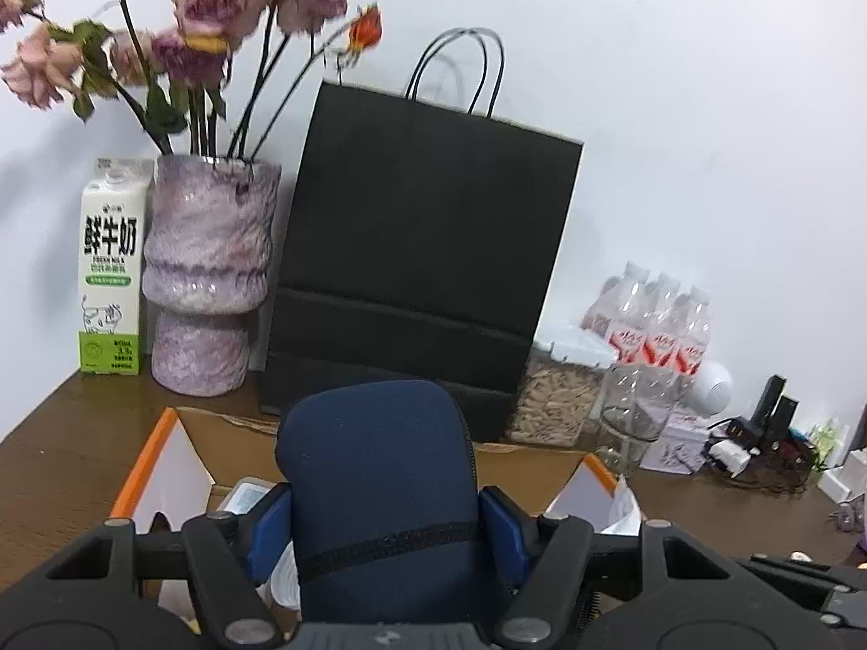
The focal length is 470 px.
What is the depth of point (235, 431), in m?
0.319
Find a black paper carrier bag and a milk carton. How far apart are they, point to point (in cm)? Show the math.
Black paper carrier bag: pixel (426, 221), depth ≈ 41.6 cm
Milk carton: pixel (114, 201), depth ≈ 39.2 cm
Difference across the image ≈ 31.2 cm
Depth difference = 41.6 - 39.2 = 2.4 cm
Straight-line distance = √(difference across the image² + depth difference²) = √(31.2² + 2.4²) = 31.3 cm
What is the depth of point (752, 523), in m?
0.433
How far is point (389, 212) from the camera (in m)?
0.411
